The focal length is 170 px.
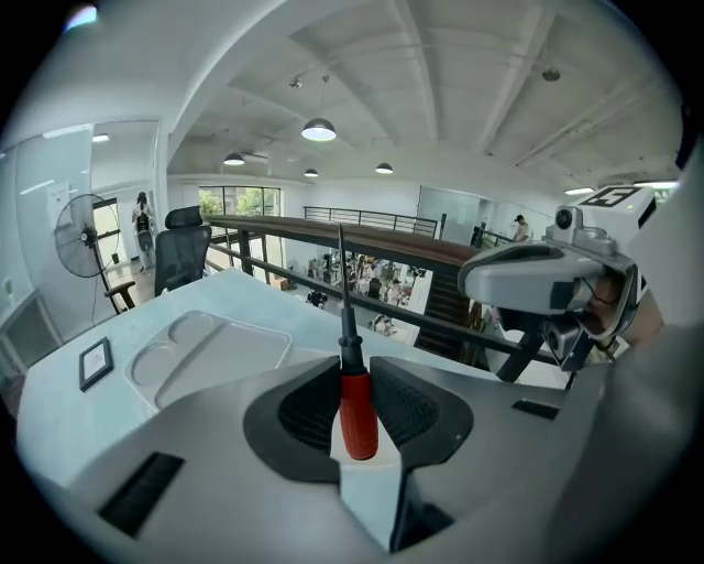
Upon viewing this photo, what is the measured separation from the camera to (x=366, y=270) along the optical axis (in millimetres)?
6169

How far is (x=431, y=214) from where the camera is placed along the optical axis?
587.0cm

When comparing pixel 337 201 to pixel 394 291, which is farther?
pixel 337 201

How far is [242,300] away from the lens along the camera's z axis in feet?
1.58

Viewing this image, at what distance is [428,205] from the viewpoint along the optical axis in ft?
19.12

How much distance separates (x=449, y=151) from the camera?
4.17m

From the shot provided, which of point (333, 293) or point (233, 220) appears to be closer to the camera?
point (333, 293)

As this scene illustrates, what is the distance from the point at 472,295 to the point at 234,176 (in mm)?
6261

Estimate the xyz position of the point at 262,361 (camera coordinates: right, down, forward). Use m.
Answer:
(-0.141, 0.130, 0.230)

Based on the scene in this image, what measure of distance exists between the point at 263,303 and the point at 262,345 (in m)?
0.26

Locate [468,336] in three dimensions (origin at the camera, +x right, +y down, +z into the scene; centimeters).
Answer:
(33.8, 16.5, 41.2)

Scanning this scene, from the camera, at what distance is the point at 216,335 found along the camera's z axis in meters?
0.25

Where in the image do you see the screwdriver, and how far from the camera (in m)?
(358, 414), 0.089 m

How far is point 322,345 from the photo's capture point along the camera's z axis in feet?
1.20

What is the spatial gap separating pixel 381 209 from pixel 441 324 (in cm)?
644.9

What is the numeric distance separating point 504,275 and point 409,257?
0.34 meters

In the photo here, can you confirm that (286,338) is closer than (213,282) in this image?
Yes

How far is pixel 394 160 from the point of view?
5.01 metres
